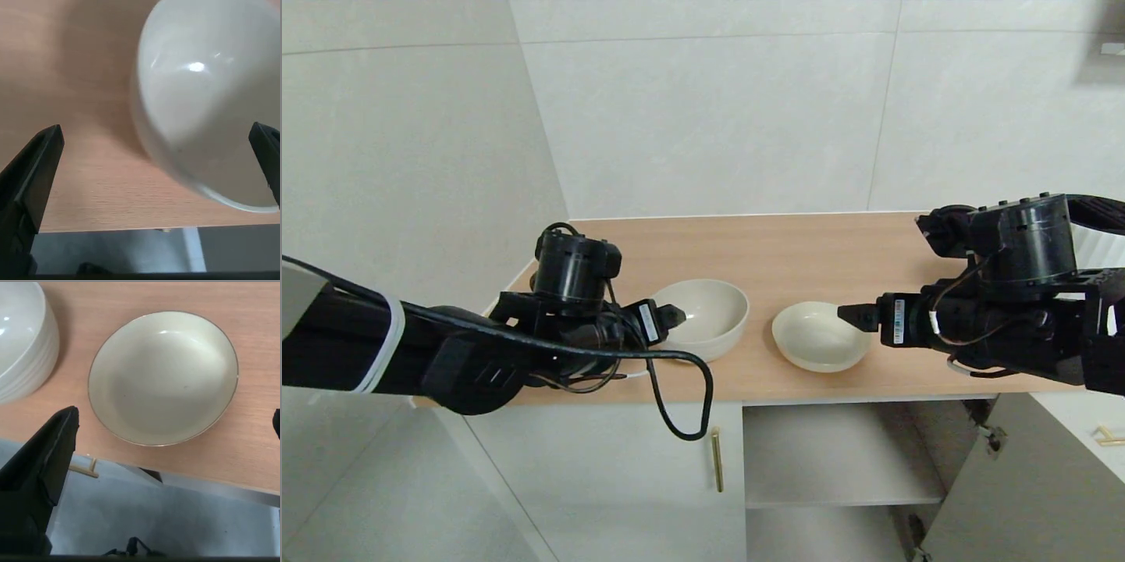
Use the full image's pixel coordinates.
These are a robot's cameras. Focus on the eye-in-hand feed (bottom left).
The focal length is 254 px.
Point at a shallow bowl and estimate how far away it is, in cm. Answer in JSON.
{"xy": [164, 374], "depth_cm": 25.4}
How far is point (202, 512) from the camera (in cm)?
90.1
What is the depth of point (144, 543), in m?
0.920
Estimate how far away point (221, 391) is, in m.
0.236
